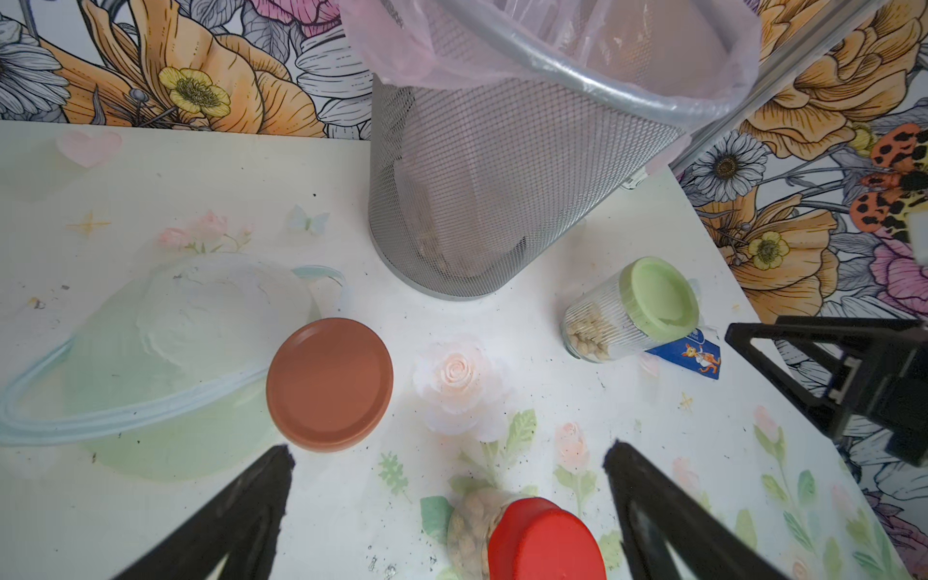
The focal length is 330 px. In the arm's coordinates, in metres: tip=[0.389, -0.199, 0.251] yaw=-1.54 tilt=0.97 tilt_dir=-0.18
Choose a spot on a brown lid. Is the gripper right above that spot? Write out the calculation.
Brown lid: pixel (330, 373)
Going straight down, the gripper lands at: (377, 459)
Error right in the picture ≈ -0.047 m
Error up in the picture ≈ 0.048 m
Picture right, in the arm's axes = (cos(yaw), sin(yaw)) = (cos(-1.54), sin(-1.54)) = (0.031, -1.000)
Picture up, in the arm's axes = (-sin(yaw), cos(yaw)) = (1.000, 0.031)
Move = error right × picture right + error up × picture up = -0.047 × (0.031, -1.000) + 0.048 × (1.000, 0.031) = (0.047, 0.048) m
Goal = tip + move = (0.389, -0.199) + (0.047, 0.048) = (0.436, -0.151) m
Length of the move = √(0.047² + 0.048²) = 0.067 m
Lined up (within 0.02 m)? 0.067 ≥ 0.02, so no
